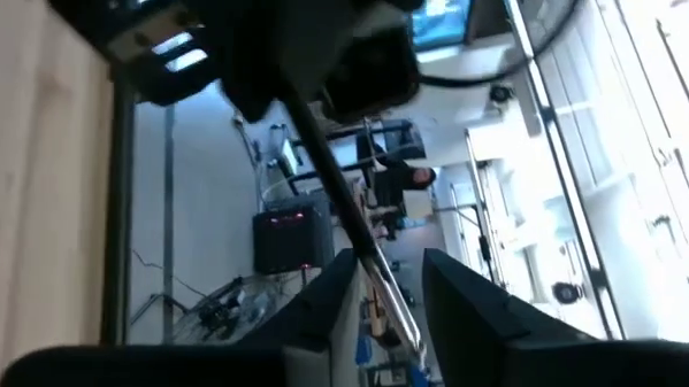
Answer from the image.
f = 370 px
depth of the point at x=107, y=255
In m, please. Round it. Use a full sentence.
Seen from the camera, the point at x=107, y=255 lies at a depth of 0.43m.
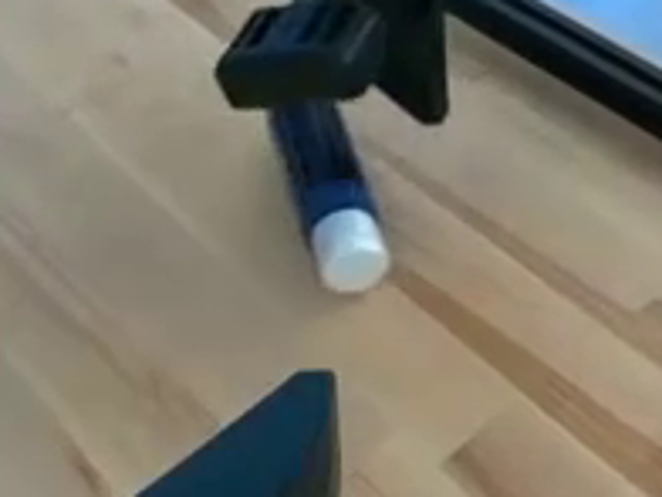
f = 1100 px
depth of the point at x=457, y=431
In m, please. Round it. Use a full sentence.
Seen from the camera, the point at x=457, y=431 lies at a depth of 0.40m.
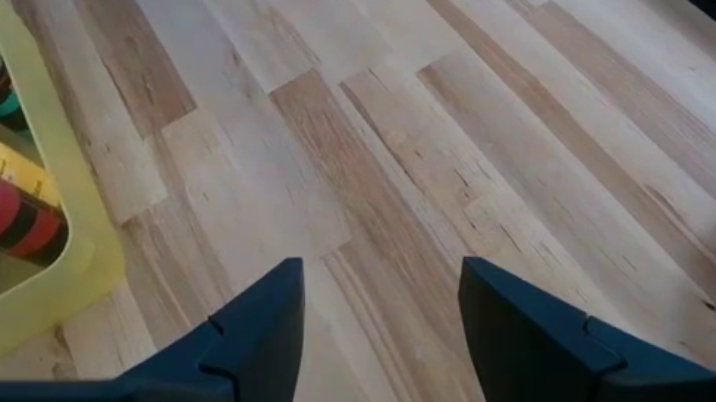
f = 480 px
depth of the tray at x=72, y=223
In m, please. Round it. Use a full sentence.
Seen from the camera, the tray at x=72, y=223 lies at a depth of 0.22m.
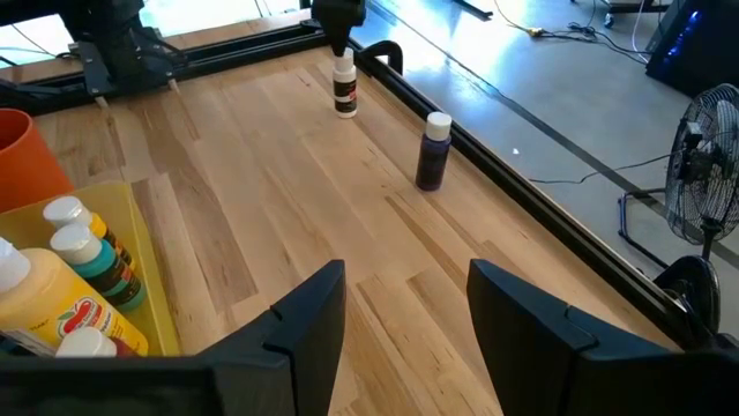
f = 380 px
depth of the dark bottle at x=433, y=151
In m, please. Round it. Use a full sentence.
Seen from the camera, the dark bottle at x=433, y=151 lies at a depth of 0.43m.
